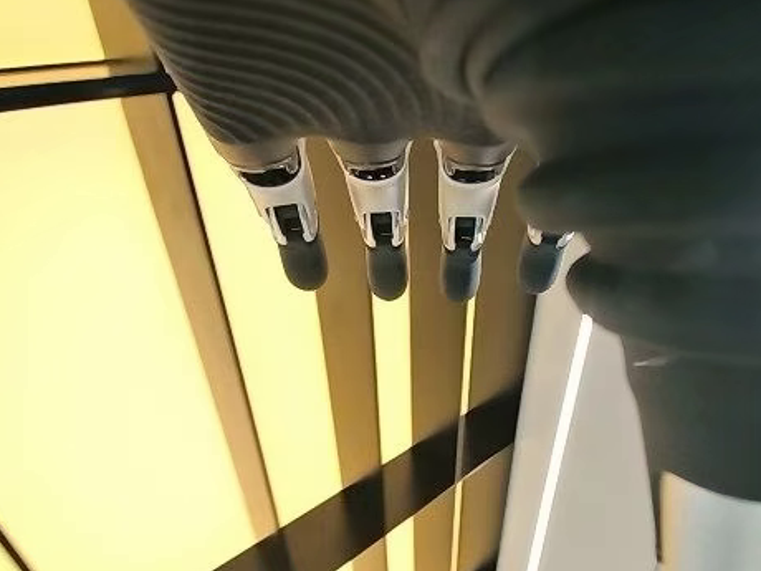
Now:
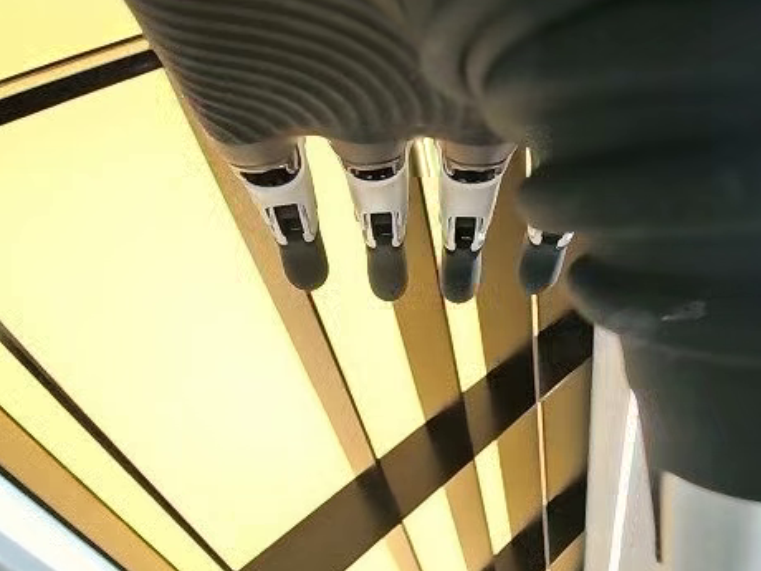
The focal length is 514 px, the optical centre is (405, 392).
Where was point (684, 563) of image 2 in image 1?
on the gripper
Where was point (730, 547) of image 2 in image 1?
on the gripper
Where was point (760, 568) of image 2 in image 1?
on the gripper
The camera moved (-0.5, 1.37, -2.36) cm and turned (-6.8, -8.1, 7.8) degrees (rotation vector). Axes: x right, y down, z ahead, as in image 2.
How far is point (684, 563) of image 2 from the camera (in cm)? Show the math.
Same point in image 1: it moves with the camera, so can't triangulate
Estimated depth ≈ 8.3 cm
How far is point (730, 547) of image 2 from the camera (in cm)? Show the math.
Same point in image 1: it moves with the camera, so can't triangulate
Estimated depth ≈ 7.6 cm
